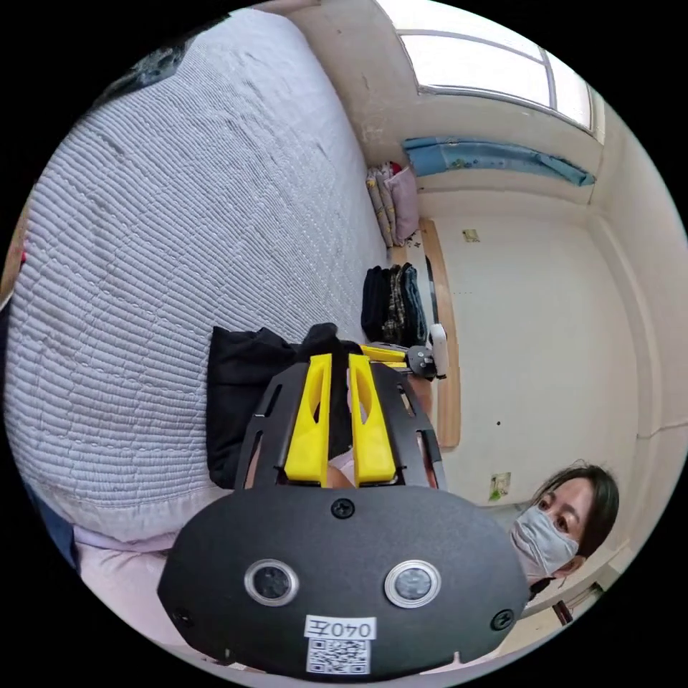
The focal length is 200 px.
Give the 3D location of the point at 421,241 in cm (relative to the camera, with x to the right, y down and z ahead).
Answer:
(79.8, -118.7, 192.4)

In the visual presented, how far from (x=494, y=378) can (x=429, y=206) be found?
198.1 centimetres

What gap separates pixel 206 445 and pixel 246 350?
0.492 feet

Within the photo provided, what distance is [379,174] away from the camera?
130.4 cm

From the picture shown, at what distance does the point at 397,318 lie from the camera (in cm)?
101.0

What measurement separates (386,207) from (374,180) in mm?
280

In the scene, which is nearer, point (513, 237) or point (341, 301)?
point (341, 301)

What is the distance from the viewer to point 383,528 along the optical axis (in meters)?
0.040

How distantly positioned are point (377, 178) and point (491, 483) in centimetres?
272.4

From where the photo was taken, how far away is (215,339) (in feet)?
0.768

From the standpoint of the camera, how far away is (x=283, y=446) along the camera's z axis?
0.224ft

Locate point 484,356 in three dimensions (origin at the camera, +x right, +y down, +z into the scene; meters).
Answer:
(1.169, 0.046, 1.486)

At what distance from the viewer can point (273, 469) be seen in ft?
0.197

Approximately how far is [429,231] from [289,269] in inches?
86.57

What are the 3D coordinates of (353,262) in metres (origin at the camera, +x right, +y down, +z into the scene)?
(0.029, -0.431, 0.929)

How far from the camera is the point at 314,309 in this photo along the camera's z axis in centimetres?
55.4

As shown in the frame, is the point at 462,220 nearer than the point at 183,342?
No

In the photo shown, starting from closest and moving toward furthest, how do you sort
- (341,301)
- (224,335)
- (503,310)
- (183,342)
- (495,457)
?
(183,342) → (224,335) → (341,301) → (495,457) → (503,310)

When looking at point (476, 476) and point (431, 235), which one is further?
point (431, 235)

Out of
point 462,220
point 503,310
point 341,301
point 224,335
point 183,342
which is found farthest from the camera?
point 462,220

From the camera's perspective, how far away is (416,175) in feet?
4.811

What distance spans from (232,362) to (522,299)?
2274 millimetres

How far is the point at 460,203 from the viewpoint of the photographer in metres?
1.738
